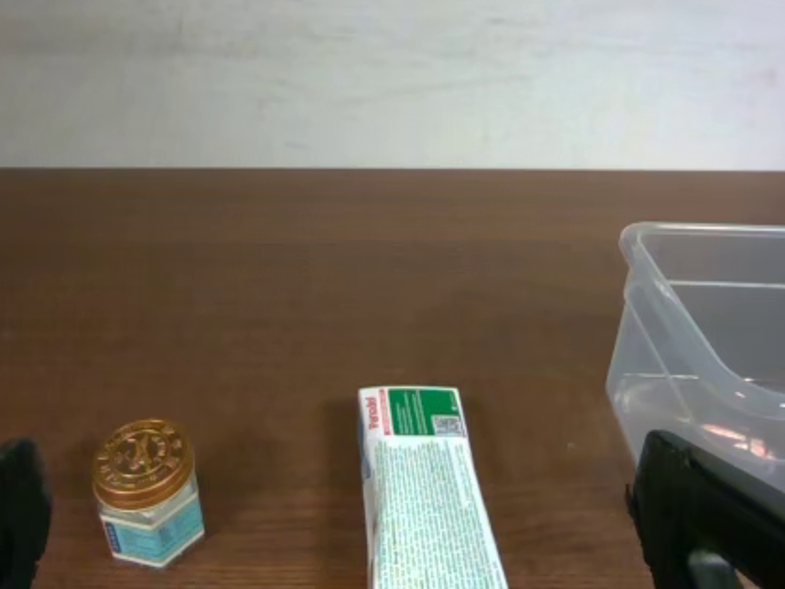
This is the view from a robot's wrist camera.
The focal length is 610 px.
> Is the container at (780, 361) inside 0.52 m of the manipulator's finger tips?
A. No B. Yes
B. Yes
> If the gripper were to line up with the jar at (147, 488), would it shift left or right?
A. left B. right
A. left
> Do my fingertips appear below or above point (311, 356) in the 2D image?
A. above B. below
B. below
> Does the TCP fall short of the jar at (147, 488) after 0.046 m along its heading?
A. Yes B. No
A. Yes
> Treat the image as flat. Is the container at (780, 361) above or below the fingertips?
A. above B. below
A. above
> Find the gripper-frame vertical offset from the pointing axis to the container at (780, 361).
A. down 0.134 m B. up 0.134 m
A. down 0.134 m
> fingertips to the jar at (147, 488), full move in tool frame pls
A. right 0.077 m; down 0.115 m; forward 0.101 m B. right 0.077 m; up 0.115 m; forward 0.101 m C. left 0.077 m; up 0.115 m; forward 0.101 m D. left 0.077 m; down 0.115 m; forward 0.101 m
D. left 0.077 m; down 0.115 m; forward 0.101 m
